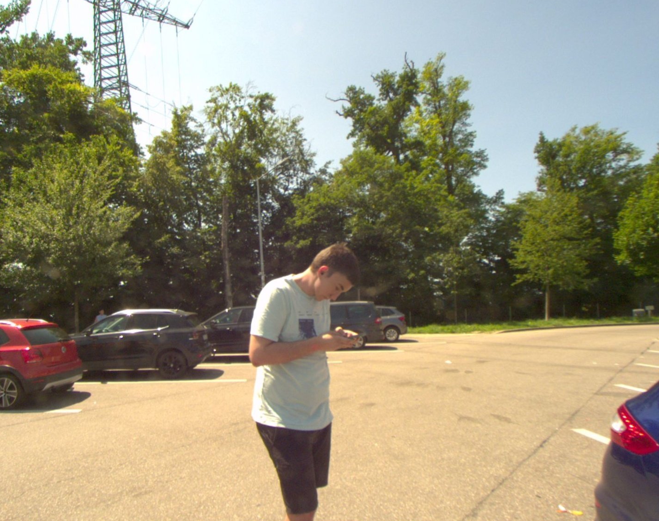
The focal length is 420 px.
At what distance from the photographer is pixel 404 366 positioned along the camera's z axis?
37.4 ft

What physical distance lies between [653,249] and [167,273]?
1123 inches

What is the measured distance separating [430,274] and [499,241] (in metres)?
9.34

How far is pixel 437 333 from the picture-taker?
2131 centimetres

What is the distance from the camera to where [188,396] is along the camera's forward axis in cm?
757

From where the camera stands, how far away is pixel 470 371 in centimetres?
1058

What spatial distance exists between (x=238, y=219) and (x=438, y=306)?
56.6 feet

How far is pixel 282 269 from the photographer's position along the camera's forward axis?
1104 inches

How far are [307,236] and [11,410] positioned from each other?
70.0 feet

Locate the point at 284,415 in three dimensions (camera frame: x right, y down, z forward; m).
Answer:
(-0.21, 0.73, 1.91)

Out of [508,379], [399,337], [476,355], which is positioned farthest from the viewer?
[399,337]

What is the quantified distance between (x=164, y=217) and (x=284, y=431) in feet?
80.6

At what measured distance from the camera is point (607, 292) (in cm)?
3994

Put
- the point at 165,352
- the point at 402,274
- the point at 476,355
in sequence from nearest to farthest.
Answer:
the point at 165,352
the point at 476,355
the point at 402,274

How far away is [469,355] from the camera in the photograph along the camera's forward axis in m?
13.8

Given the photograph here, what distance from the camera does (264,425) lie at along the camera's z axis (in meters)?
1.86

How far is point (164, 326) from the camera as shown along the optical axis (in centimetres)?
903

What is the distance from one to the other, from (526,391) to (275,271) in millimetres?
21675

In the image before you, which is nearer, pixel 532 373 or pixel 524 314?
pixel 532 373

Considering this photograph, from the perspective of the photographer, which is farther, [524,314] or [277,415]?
[524,314]

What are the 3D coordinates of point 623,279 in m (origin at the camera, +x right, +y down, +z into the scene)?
(26.96, 2.13, 44.85)

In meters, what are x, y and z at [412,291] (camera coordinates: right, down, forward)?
(5.67, 2.30, 31.60)
